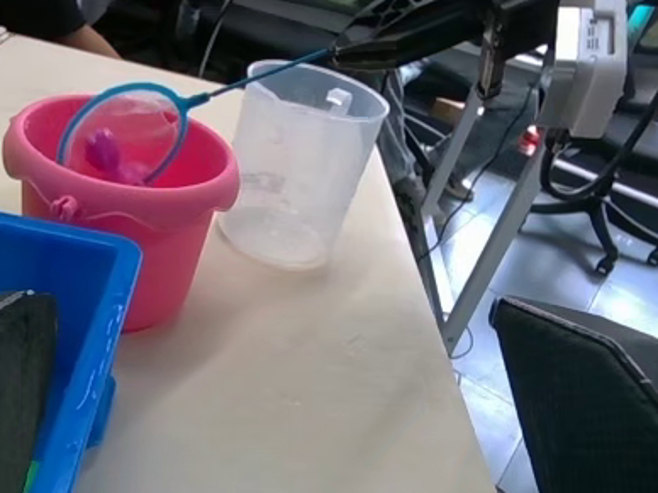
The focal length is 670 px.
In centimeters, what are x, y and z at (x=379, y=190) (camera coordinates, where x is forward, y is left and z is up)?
(57.1, -4.0, 4.6)

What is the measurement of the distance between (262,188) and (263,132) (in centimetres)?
3.6

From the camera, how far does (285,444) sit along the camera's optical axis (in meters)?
0.29

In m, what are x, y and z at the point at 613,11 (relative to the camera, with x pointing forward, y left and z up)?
(0.292, -0.117, 0.097)

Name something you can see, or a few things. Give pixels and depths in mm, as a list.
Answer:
- cup (301, 158): 391 mm

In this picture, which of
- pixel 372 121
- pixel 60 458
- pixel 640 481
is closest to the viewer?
pixel 640 481

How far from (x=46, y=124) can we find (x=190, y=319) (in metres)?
0.12

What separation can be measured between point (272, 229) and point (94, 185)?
16.2 centimetres

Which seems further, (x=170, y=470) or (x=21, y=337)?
(x=170, y=470)

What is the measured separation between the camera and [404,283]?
0.46m

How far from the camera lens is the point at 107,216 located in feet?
0.90

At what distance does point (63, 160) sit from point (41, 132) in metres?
0.02

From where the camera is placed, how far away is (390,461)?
30.8 cm

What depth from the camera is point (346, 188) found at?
1.375ft

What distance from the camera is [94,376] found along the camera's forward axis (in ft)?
0.65

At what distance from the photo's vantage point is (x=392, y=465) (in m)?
0.31

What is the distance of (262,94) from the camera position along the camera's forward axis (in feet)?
1.24

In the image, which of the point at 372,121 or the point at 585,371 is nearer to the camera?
the point at 585,371
